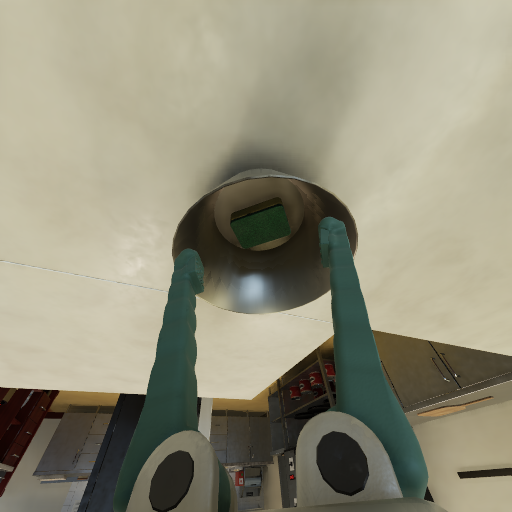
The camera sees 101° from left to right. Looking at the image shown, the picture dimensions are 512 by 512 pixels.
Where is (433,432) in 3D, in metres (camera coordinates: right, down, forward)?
(1.752, 1.742, 2.077)

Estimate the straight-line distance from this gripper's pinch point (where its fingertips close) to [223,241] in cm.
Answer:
24.4

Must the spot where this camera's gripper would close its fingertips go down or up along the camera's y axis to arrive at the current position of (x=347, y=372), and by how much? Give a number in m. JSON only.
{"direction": "down", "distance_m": 0.040}

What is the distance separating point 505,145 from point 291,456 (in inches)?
137.08

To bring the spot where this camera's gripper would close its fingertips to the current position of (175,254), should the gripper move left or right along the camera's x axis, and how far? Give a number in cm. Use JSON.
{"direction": "left", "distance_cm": 10.7}

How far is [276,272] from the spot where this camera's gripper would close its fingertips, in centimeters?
24.4

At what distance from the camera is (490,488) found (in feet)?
5.464

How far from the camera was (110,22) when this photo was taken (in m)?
0.222

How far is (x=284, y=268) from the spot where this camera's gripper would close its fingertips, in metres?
0.243

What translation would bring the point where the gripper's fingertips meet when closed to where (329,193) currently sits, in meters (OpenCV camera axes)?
(0.077, -0.060, 0.053)

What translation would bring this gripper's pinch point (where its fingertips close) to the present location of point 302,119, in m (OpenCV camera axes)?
(0.062, -0.181, 0.118)

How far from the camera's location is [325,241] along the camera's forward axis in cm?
13.1

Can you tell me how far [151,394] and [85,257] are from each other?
0.487 m

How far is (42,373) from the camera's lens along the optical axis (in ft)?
2.615

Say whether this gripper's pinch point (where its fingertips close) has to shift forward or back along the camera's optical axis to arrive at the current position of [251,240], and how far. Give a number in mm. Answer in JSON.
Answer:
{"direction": "forward", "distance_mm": 208}

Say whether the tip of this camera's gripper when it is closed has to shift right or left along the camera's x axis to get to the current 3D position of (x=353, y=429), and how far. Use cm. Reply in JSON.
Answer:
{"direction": "right", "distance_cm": 1.9}

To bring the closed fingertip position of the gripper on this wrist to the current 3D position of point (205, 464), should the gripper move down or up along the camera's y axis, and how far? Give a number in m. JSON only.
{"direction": "down", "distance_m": 0.052}

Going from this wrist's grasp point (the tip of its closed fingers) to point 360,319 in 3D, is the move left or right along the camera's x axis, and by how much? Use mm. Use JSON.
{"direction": "right", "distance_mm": 35}

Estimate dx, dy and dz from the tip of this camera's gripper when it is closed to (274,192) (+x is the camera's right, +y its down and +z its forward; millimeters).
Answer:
(29, -100, 182)

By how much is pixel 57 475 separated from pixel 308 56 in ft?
18.527
